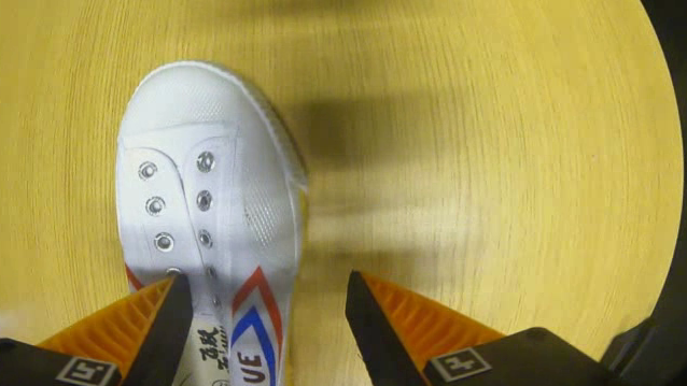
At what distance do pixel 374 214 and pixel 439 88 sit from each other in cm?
8.6

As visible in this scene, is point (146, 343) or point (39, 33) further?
point (39, 33)

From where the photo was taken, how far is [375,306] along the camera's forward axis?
12.6 centimetres

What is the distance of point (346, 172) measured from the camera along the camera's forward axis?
0.18 meters

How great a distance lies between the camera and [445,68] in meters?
0.18

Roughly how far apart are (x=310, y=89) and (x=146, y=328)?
0.15 metres

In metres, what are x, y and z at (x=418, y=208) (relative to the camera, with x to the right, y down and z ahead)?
(0.040, 0.010, 0.186)

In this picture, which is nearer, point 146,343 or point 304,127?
point 146,343

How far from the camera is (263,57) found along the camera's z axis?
18.1 cm

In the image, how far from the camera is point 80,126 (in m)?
0.18

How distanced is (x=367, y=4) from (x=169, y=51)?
126mm

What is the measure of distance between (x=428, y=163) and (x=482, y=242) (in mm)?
60

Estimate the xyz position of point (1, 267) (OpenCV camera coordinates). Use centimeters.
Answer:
(-27.4, 9.0, 18.6)

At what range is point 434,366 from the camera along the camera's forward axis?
3.27 inches

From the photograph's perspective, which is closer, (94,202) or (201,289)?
(201,289)

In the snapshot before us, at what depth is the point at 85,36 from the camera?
0.587 feet

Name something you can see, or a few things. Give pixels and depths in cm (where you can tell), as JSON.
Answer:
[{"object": "white canvas shoe", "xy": [205, 173]}, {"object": "round wooden table", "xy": [453, 97], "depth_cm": 18.3}]

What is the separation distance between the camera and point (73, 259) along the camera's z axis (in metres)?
0.19
